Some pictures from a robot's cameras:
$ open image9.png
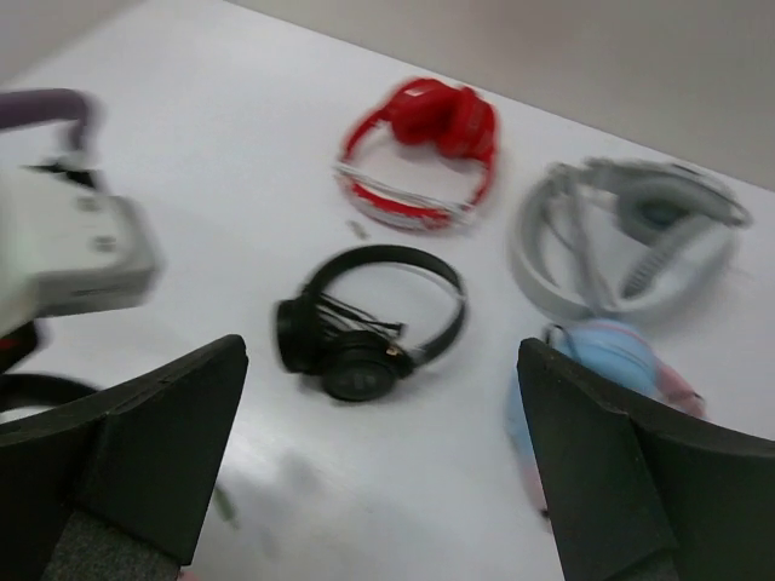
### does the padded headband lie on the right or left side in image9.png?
right

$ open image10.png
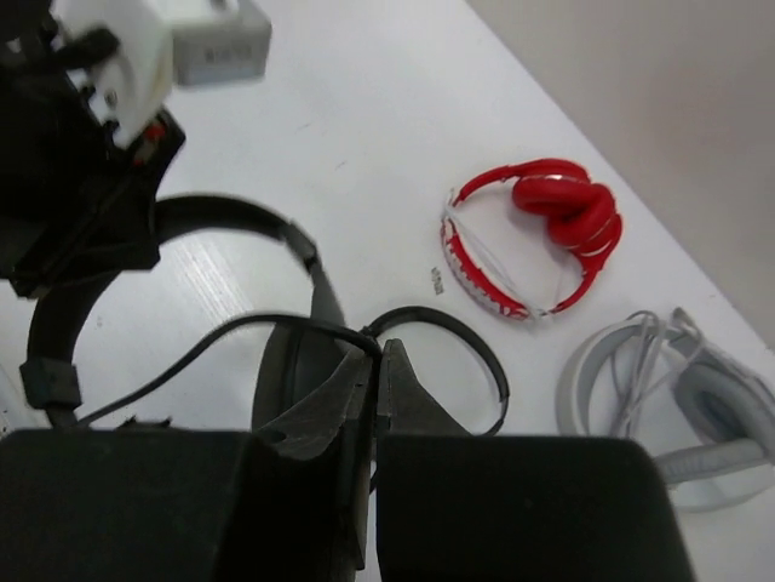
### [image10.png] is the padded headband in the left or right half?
left

